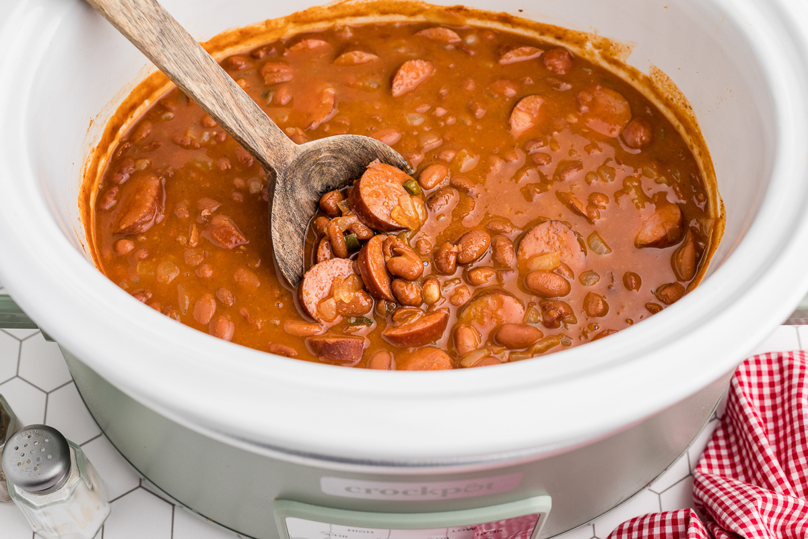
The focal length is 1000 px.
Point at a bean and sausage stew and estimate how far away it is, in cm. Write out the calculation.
Pixel: (425, 242)
Opposite edges: (90, 213), (706, 193)
Size in pixels = √((706 - 90)² + (213 - 193)²) = 616 px
Real size ≈ 28.0 cm
Depth = focal length · real size / size in pixels = 1000 · 28.0 / 616 = 45.5 cm
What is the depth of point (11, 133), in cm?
37.2
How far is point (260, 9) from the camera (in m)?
0.501
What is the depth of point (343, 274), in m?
0.429
